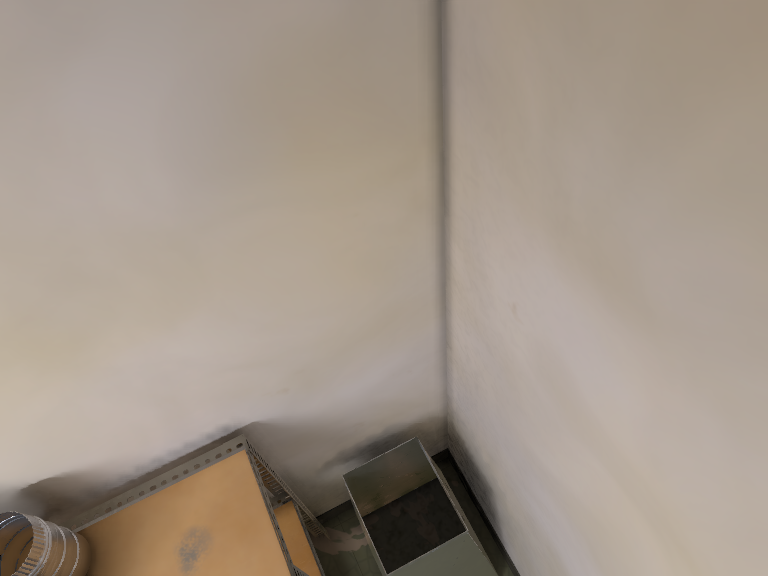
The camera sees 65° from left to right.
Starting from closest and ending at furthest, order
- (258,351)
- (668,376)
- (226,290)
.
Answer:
1. (668,376)
2. (226,290)
3. (258,351)

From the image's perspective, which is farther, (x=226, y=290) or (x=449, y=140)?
(x=226, y=290)

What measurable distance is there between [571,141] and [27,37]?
1.846 feet

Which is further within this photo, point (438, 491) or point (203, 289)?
point (438, 491)

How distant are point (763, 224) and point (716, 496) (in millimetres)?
373

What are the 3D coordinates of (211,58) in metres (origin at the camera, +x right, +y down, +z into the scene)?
(-0.200, -0.266, 0.697)

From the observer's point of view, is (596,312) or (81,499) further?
(81,499)

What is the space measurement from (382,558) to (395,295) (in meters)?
1.349

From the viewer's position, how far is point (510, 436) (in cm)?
139.0

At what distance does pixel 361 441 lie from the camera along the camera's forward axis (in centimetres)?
184.4

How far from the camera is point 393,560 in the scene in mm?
2203

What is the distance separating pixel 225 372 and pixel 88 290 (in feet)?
1.269

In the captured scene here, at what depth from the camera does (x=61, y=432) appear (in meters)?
1.114

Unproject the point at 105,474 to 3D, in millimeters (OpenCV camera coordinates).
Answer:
(-603, 404, 1300)

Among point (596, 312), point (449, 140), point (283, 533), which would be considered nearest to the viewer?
point (596, 312)

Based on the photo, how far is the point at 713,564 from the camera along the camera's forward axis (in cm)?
75.4

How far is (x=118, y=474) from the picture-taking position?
1326 millimetres

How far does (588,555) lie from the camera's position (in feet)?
4.025

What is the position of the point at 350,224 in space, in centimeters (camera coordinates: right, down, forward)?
(-5.8, -11.0, 103.7)

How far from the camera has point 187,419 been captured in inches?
50.46

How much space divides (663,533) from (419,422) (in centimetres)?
113.9

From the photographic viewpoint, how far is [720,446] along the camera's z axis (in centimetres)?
63.0

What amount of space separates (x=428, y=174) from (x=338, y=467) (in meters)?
1.202
